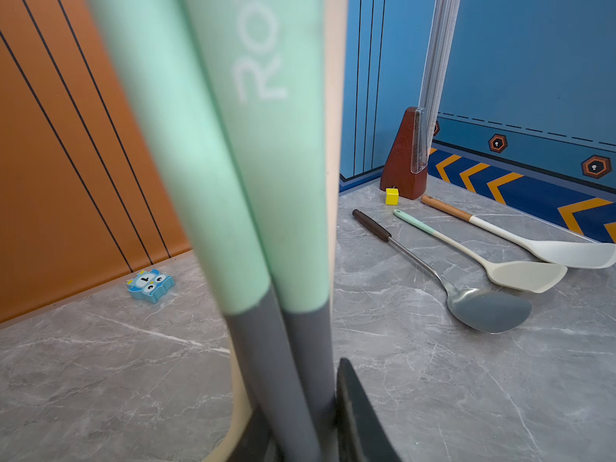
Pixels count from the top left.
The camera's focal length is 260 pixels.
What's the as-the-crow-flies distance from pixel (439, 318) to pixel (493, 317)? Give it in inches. 2.9
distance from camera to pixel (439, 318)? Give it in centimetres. 39.2
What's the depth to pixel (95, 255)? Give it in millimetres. 499
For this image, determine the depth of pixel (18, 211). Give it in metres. 0.413
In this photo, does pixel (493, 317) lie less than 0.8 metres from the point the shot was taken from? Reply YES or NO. YES
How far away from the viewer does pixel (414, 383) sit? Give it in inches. 12.7
